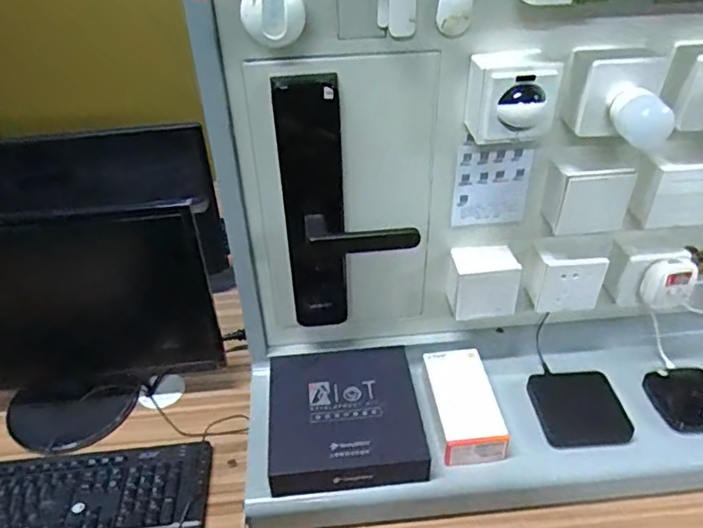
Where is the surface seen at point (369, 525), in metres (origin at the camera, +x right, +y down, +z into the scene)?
(0.024, 0.350, 0.767)

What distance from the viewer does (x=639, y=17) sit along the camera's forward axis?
65.1 centimetres

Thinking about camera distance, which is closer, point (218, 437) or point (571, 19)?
point (571, 19)

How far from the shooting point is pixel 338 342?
885 mm

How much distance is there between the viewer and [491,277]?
792 mm

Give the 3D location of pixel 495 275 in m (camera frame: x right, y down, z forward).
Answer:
(0.200, 0.015, 0.791)

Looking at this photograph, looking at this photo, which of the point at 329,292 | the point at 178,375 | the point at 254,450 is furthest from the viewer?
the point at 178,375

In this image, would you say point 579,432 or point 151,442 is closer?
point 579,432

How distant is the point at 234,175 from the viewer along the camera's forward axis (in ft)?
2.38

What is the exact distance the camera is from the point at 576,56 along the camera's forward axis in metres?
0.68

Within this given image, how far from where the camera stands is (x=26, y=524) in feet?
2.46

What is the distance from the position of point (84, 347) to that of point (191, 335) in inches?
10.27

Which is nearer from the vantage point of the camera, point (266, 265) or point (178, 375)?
point (266, 265)

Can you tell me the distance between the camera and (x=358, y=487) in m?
0.71

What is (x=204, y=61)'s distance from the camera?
626 mm

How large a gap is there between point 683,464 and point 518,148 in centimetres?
48.1

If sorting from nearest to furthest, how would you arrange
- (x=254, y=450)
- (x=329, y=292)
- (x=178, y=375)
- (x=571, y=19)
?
(x=571, y=19), (x=254, y=450), (x=329, y=292), (x=178, y=375)

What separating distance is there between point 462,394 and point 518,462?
113 millimetres

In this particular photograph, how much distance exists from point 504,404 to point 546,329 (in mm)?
169

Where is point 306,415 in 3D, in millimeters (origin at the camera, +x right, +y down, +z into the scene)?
(-60, 203, 768)

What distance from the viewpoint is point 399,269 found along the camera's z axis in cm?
84.9

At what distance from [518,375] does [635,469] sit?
0.636 feet

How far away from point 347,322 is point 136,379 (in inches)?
14.54
